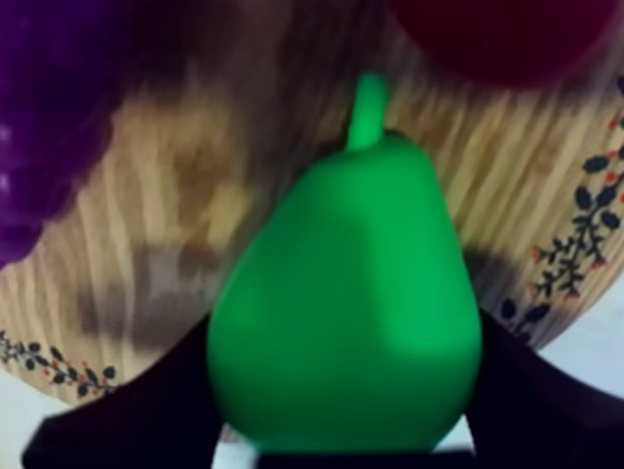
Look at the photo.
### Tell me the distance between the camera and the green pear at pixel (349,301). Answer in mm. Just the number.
94

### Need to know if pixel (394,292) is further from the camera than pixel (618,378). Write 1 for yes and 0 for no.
0

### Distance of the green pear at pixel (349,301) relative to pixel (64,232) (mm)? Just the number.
109

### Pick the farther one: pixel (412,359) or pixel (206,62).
pixel (206,62)

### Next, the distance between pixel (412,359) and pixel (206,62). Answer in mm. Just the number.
90

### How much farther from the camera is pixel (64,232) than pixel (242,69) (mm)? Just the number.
28

